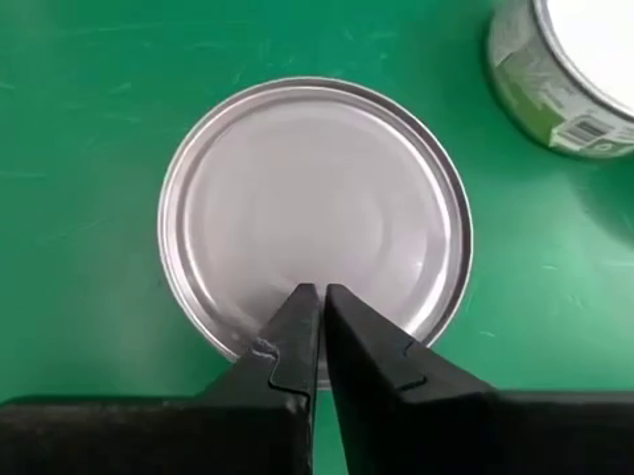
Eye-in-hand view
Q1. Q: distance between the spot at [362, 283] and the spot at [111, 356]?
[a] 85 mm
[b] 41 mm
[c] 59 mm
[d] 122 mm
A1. a

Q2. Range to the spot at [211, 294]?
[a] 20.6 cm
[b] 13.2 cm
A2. b

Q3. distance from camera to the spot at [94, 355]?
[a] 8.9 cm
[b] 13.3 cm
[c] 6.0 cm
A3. b

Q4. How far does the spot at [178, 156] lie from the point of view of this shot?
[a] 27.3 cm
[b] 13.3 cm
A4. b

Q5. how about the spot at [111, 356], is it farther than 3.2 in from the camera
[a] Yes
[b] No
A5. a

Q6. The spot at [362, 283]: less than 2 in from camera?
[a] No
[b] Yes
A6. a

